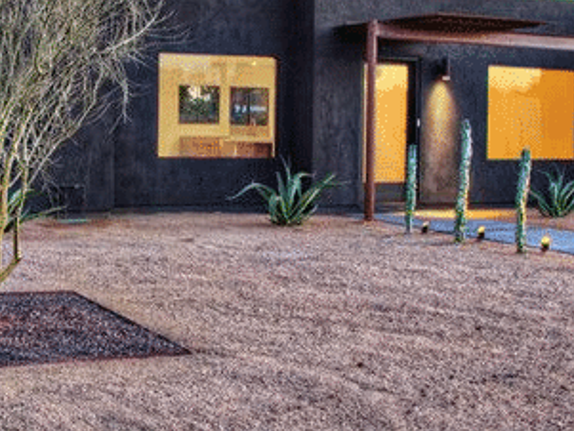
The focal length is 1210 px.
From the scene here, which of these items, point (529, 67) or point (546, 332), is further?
point (529, 67)

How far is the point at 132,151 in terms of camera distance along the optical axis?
48.7 feet

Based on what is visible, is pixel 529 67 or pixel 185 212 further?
pixel 529 67

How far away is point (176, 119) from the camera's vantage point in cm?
1508

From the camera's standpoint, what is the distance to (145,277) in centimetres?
896

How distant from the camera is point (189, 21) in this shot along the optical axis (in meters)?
15.0

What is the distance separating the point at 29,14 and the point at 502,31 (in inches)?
384

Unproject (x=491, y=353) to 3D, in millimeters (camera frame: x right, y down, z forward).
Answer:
(1061, 722, 6441)

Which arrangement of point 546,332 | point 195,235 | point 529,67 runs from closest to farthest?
point 546,332 < point 195,235 < point 529,67

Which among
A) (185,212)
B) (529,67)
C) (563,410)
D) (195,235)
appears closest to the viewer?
(563,410)

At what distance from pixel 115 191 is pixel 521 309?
25.6 feet

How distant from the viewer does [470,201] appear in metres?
17.2

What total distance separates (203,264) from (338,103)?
20.1 ft

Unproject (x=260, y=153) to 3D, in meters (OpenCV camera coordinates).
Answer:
(-0.36, -0.81, 15.73)

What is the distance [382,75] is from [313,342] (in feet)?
33.3

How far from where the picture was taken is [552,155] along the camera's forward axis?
1779 cm

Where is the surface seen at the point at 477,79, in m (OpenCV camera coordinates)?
(2.66, -1.92, 17.14)

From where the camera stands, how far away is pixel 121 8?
12640 mm

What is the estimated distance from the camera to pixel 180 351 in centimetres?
613

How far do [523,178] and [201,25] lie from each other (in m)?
5.53

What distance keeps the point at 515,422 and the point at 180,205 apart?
34.4 feet

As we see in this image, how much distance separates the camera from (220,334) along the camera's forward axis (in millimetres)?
6713

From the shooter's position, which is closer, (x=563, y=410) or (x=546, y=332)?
(x=563, y=410)
